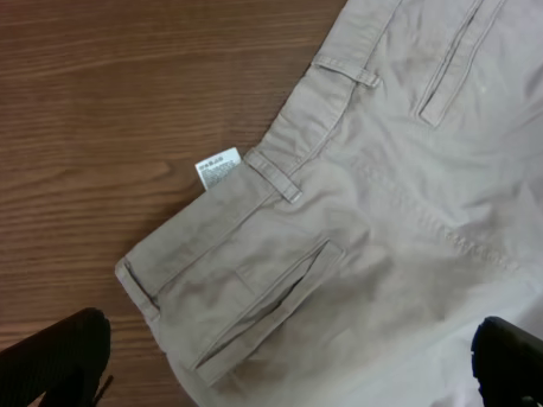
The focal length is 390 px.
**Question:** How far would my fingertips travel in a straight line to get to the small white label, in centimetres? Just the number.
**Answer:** 24.1

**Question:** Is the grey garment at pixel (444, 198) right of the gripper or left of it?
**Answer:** right

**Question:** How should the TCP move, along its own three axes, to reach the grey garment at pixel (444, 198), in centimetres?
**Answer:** 12.6 to the right, then 7.3 down, then 21.8 forward

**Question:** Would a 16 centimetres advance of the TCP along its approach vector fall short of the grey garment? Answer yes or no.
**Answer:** yes

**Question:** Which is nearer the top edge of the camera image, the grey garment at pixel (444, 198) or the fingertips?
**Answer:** the grey garment at pixel (444, 198)

